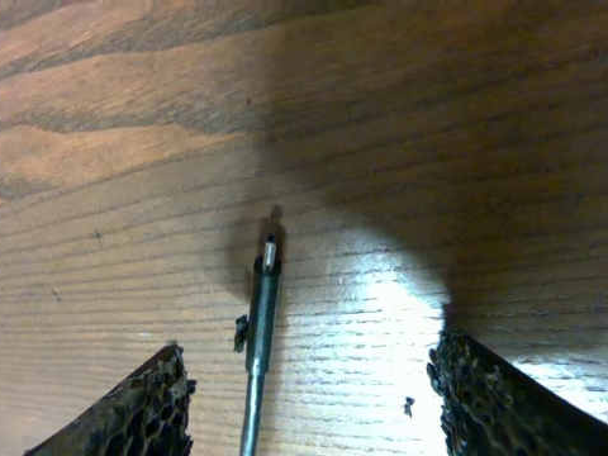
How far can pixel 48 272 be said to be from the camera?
0.462ft

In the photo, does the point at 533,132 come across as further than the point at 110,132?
No

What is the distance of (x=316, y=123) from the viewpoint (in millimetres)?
88

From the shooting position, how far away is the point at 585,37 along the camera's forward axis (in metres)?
0.067

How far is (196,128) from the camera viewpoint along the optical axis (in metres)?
0.099

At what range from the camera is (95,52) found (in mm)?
102

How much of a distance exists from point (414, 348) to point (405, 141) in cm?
5.0

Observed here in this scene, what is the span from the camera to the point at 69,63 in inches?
4.16

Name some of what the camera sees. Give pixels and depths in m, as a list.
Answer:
- charger (261,331): 0.108 m

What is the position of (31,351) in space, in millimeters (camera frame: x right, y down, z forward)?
(-110, 50, 164)

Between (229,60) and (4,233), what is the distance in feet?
0.360

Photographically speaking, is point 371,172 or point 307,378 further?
point 307,378

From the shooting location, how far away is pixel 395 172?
8.6cm

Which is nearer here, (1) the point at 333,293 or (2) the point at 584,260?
(2) the point at 584,260

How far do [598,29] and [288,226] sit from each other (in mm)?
69

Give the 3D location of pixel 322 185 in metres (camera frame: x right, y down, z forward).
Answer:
(0.004, -0.010, 0.093)

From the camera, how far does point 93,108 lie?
108mm

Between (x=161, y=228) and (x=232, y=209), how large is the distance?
25mm
